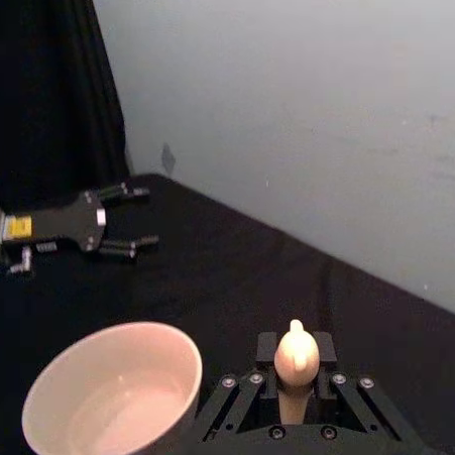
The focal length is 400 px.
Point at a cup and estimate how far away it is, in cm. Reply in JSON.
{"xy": [115, 396], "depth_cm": 35.9}
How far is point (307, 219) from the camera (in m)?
0.613
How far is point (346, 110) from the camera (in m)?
0.488
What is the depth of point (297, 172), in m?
0.594
